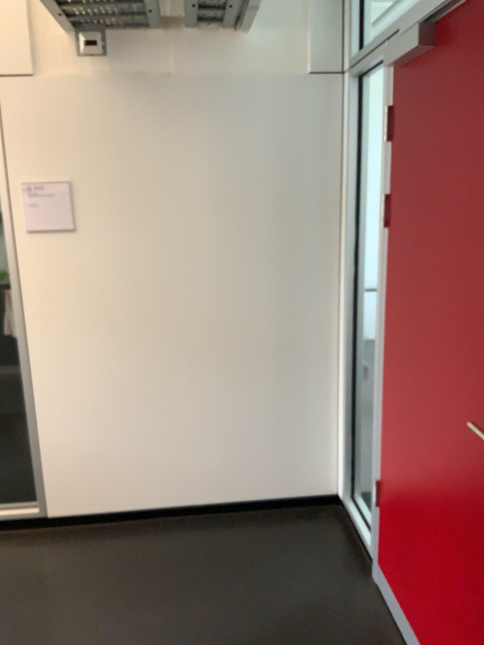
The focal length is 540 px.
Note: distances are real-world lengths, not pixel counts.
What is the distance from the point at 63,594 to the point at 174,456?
778mm

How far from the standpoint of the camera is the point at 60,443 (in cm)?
269

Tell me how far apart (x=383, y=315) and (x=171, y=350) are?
1087 millimetres

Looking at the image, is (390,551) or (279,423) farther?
(279,423)

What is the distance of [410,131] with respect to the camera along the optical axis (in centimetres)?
172

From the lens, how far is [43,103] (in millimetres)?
2355

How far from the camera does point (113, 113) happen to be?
94.1 inches

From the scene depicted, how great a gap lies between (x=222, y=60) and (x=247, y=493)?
212 centimetres

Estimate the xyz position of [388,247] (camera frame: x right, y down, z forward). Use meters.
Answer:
(0.51, -0.24, 1.90)

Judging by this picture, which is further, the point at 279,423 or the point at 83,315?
the point at 279,423

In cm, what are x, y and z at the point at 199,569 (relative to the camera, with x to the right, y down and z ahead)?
(-19, 113, 242)

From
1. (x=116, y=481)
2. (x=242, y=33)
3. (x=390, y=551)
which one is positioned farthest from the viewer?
(x=116, y=481)

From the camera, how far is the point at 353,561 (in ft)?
7.99

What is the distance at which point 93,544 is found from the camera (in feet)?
8.58

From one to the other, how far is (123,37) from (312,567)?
2449mm

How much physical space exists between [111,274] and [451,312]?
1577mm

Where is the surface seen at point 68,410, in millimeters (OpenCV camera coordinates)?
(-844, 465, 2658)

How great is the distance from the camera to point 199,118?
95.8 inches

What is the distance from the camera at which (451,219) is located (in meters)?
1.49

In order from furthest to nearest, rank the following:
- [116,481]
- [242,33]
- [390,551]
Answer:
[116,481], [242,33], [390,551]

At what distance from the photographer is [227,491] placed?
2.84 m

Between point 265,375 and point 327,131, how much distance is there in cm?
120

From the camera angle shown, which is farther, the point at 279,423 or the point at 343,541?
the point at 279,423
